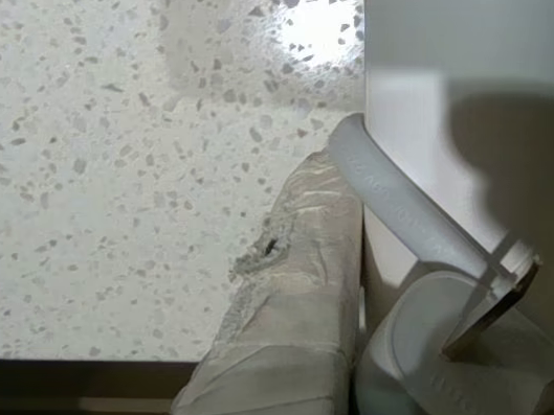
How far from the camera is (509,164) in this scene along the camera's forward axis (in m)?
0.097

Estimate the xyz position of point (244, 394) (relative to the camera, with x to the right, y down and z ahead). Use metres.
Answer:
(-0.004, 0.022, 0.080)

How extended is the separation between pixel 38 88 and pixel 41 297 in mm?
75

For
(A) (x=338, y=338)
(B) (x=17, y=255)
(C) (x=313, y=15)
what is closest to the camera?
(A) (x=338, y=338)

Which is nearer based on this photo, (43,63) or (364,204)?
(364,204)

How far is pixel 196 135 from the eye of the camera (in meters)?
0.236

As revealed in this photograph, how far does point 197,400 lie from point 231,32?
164 mm

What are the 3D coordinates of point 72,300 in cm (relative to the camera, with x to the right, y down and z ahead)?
(-7.2, 3.3, 26.0)

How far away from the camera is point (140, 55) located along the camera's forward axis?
0.232m

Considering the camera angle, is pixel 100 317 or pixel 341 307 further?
pixel 100 317

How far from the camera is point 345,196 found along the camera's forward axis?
0.114 meters

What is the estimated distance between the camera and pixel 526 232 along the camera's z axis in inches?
3.93

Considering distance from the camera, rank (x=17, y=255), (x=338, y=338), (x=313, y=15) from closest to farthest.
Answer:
(x=338, y=338) → (x=313, y=15) → (x=17, y=255)

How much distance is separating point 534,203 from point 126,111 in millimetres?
168

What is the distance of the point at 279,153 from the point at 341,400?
0.511ft

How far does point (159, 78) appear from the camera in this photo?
23.3cm

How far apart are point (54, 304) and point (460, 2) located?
0.686 ft

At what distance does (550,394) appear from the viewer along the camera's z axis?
8.3 cm

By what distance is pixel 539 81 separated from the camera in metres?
0.093

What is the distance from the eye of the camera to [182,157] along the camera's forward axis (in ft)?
0.783

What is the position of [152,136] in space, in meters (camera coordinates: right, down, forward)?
(-0.041, -0.024, 0.239)

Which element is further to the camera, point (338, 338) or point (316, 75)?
point (316, 75)

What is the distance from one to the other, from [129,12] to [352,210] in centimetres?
14.6
